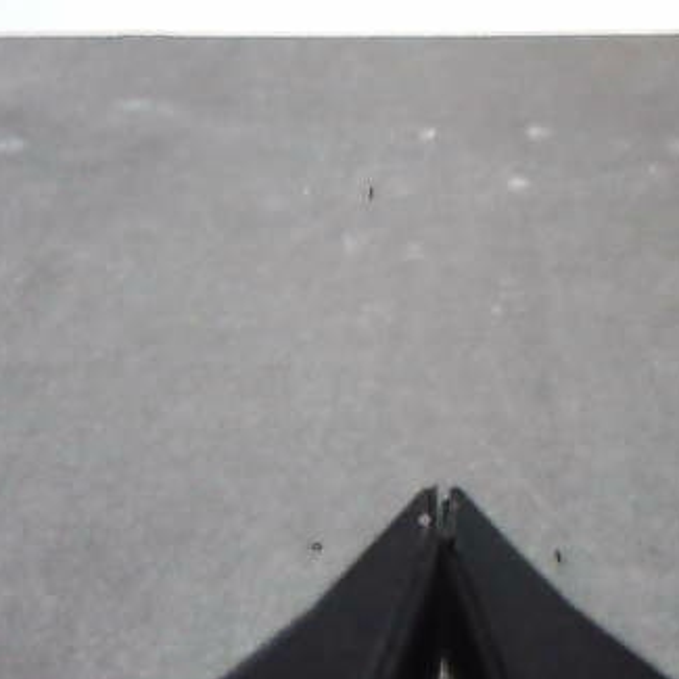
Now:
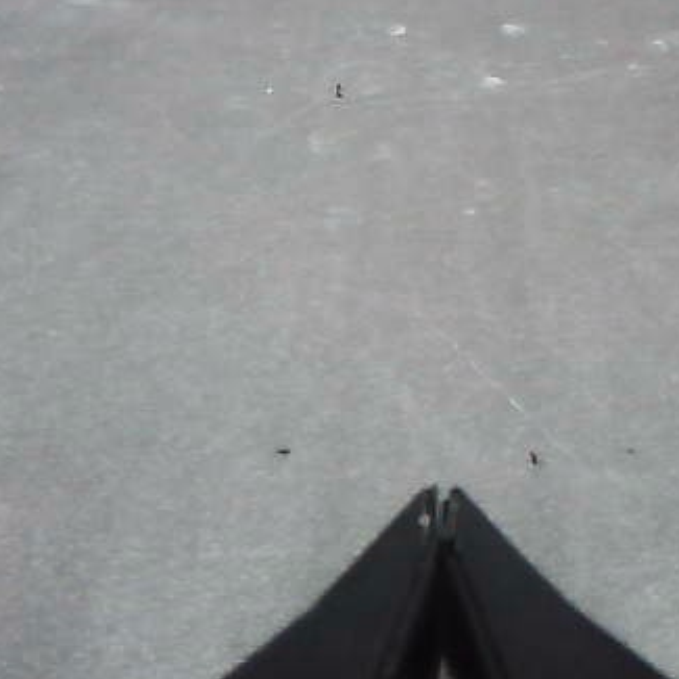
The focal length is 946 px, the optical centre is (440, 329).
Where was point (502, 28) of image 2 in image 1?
[527, 131]
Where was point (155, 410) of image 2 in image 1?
[193, 504]
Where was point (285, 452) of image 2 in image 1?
[318, 547]
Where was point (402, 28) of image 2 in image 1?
[432, 131]
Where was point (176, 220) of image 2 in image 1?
[216, 317]
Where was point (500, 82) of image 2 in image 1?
[525, 184]
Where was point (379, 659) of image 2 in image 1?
on the gripper
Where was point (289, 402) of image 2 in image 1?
[321, 497]
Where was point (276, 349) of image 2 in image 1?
[310, 445]
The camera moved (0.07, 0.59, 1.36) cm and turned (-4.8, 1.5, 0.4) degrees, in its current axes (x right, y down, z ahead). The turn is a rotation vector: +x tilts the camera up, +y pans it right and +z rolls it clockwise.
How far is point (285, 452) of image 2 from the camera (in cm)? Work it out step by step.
In image 1: (318, 547)
Lens distortion: small
Without the rotation = (318, 547) rotated by (4.8, -1.5, -0.4) degrees = (296, 466)
Disparity in y = 466 - 452 = 14 px
Pixels from centre = 466 - 329 = 137 px
Depth = (focal length * move down - pixels from centre * move ahead) / disparity = (946 * 0.59 - 137 * 1.36) / 14 = (558.14 - 186.32) / 14 = 371.82 / 14 = 26.6 cm
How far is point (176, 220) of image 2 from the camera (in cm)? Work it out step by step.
In image 1: (216, 317)
Lens distortion: small
Without the rotation = (216, 317) rotated by (4.8, -1.5, -0.4) degrees = (188, 239)
Disparity in y = 239 - 220 = 19 px
Pixels from centre = 239 - 329 = -90 px
Depth = (focal length * move down - pixels from centre * move ahead) / disparity = (946 * 0.59 - (-90) * 1.36) / 19 = (558.14 - (-122.4)) / 19 = 680.54 / 19 = 35.8 cm
